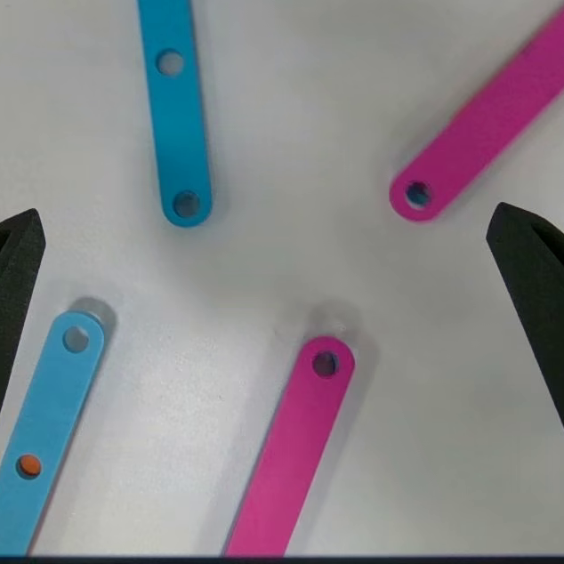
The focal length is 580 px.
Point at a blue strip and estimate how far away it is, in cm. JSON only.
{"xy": [176, 116], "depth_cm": 20.4}
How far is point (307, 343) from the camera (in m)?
0.203
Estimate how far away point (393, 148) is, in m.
0.211
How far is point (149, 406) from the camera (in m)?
0.216
